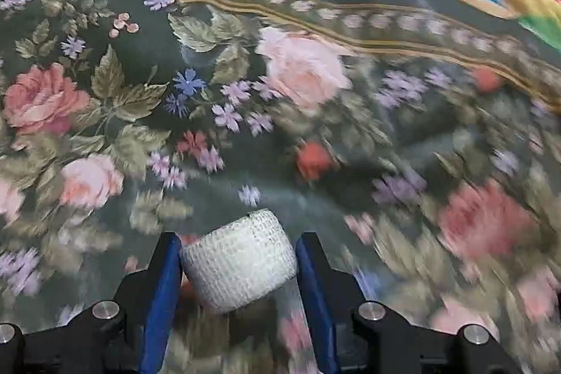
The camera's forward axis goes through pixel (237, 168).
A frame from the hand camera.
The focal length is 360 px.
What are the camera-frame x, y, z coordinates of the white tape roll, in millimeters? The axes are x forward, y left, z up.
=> (95, 0, -32)
